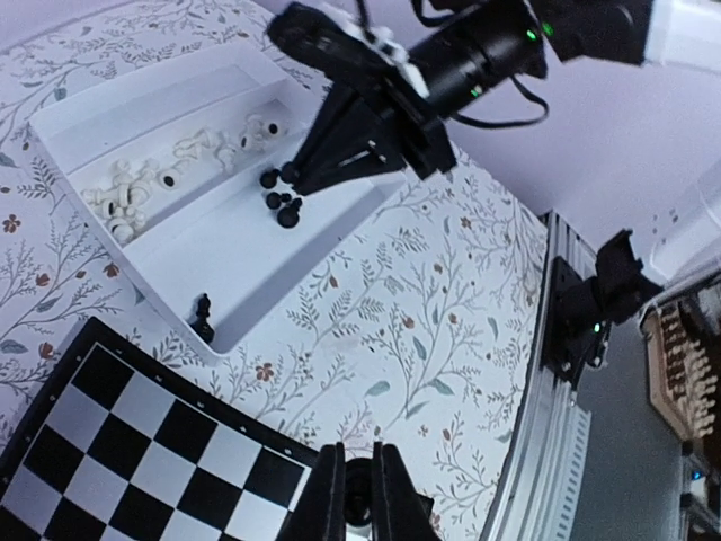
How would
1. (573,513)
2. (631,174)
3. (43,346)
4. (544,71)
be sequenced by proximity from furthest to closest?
1. (631,174)
2. (573,513)
3. (544,71)
4. (43,346)

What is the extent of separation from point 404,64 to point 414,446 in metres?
0.28

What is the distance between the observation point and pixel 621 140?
47.6 cm

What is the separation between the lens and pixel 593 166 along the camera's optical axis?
527 millimetres

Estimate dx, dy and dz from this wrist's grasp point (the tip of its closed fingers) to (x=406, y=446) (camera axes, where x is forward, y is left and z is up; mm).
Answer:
(194, -39, -96)

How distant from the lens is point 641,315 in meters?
0.61

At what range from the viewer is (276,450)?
228mm

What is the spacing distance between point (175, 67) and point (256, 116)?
0.11m

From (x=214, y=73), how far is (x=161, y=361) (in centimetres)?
32.6

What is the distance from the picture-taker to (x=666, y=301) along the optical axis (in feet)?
1.89

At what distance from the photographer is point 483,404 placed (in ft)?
1.13

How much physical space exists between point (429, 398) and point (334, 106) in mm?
248

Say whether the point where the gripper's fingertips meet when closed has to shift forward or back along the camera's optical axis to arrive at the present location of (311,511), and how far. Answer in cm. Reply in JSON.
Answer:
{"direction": "back", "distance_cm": 3.1}

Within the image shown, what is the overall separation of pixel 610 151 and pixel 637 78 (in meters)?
0.13

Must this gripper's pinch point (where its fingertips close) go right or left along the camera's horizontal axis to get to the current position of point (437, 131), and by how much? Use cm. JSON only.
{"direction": "right", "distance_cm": 4.6}

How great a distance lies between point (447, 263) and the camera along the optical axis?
413 mm

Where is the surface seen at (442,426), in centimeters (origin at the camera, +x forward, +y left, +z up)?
(31.2, -7.4, -14.1)

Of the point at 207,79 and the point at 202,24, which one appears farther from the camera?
the point at 202,24

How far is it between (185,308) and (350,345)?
0.14 metres

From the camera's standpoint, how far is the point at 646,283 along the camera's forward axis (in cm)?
34.3

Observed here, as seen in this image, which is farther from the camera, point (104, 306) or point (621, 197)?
point (621, 197)

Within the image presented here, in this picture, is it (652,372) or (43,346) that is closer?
(43,346)

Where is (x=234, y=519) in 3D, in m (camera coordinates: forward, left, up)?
(0.193, 0.075, -0.156)

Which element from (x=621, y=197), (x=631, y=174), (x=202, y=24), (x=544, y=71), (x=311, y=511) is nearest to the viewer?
(x=311, y=511)

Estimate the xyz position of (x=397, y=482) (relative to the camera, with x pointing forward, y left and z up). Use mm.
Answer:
(72, -8, -46)

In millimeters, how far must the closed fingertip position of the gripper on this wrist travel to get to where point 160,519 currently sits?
171

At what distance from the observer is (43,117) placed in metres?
0.23
